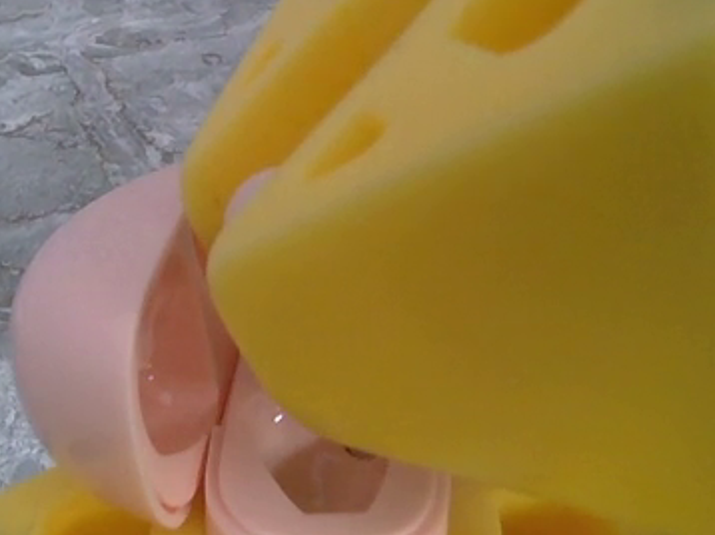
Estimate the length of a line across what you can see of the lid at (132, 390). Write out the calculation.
Real span ≈ 2.7 cm
Endpoints: (78, 215), (174, 526)
Span in pixels = √((174 - 78)² + (526 - 215)²) = 325 px
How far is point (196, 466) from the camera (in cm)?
6.5
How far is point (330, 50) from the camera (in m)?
0.06
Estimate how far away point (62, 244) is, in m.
0.07
